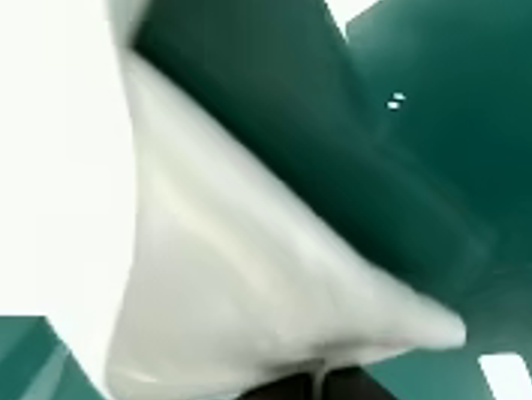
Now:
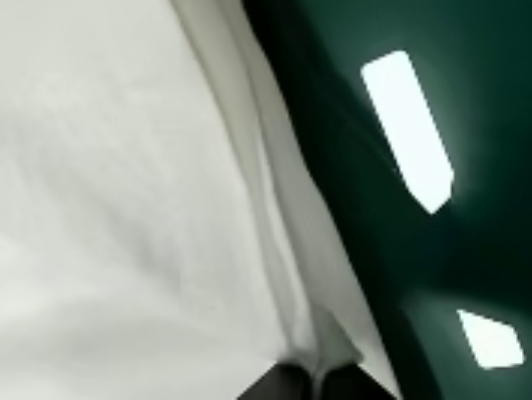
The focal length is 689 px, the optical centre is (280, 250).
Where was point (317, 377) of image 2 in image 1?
on the gripper
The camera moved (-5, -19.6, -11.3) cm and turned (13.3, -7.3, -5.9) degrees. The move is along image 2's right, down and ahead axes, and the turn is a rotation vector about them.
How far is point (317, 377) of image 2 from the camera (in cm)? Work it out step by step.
In image 1: it moves with the camera, so can't triangulate
Estimated depth ≈ 14.7 cm
